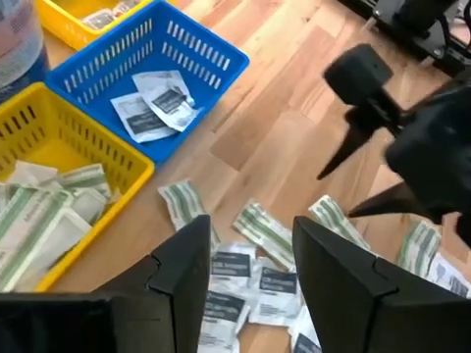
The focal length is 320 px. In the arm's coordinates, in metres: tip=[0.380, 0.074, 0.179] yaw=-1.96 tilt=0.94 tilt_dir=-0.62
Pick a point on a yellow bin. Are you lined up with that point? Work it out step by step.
Yellow bin: pixel (16, 196)
Where the gripper would land if lowered straight down: (173, 312)
Error right in the picture ≈ -0.121 m
Error up in the picture ≈ 0.062 m
Picture right, in the arm's axes = (cos(yaw), sin(yaw)) = (cos(-1.96), sin(-1.96)) = (-0.379, -0.925)
Picture up, in the arm's axes = (-sin(yaw), cos(yaw)) = (0.925, -0.379)
Move = error right × picture right + error up × picture up = -0.121 × (-0.379, -0.925) + 0.062 × (0.925, -0.379) = (0.103, 0.088) m
Target = tip + move = (0.380, 0.074) + (0.103, 0.088) = (0.483, 0.162) m
Distance to move = √(0.103² + 0.088²) = 0.135 m
Lined up (within 0.02 m)? 0.135 ≥ 0.02, so no
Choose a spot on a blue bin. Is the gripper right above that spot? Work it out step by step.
Blue bin: pixel (165, 73)
Where the gripper would land if lowered straight down: (173, 312)
Error right in the picture ≈ -0.033 m
Error up in the picture ≈ 0.231 m
Picture right, in the arm's axes = (cos(yaw), sin(yaw)) = (cos(-1.96), sin(-1.96)) = (-0.379, -0.925)
Picture up, in the arm's axes = (-sin(yaw), cos(yaw)) = (0.925, -0.379)
Move = error right × picture right + error up × picture up = -0.033 × (-0.379, -0.925) + 0.231 × (0.925, -0.379) = (0.226, -0.057) m
Target = tip + move = (0.380, 0.074) + (0.226, -0.057) = (0.606, 0.017) m
Distance to move = √(0.226² + (-0.057)²) = 0.233 m
Lined up (within 0.02 m)? 0.233 ≥ 0.02, so no
